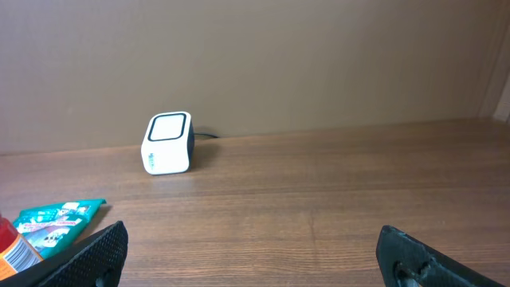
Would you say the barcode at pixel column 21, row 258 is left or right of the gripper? left
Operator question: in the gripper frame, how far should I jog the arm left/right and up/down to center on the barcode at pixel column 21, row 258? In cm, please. left by 19.0 / down by 10.3
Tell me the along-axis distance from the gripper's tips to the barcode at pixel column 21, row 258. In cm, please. 7.9
